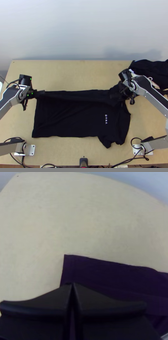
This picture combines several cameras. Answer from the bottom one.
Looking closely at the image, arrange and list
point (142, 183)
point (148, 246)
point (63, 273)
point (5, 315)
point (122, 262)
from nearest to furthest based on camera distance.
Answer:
point (5, 315)
point (63, 273)
point (122, 262)
point (148, 246)
point (142, 183)

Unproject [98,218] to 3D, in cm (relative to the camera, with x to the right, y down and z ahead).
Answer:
(3.4, -8.6, 23.6)

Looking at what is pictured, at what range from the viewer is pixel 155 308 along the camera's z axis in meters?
0.186

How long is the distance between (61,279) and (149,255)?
0.699 ft

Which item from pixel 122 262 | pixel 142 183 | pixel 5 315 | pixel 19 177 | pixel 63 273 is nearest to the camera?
pixel 5 315

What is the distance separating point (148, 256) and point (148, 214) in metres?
0.142

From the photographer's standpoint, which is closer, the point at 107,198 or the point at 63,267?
the point at 63,267

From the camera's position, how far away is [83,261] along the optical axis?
202 mm

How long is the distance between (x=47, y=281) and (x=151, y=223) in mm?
315

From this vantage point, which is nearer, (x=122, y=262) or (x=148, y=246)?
(x=122, y=262)

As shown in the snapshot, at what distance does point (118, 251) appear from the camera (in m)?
0.219

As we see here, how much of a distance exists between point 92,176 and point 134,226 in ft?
0.706

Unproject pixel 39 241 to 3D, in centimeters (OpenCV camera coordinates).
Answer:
(-9.0, -3.0, 20.2)

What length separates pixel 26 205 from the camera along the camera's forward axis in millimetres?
224

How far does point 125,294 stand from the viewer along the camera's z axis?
0.192 m

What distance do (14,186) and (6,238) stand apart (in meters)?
0.205

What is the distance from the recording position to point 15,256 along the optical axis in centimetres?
18.6

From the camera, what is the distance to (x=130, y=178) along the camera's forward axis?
0.994ft

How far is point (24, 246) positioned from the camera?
0.640 feet

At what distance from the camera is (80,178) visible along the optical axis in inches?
10.91

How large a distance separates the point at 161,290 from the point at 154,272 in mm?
49

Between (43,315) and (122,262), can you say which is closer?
(43,315)

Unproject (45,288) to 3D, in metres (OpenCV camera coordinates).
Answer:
(-0.068, 0.059, 0.179)
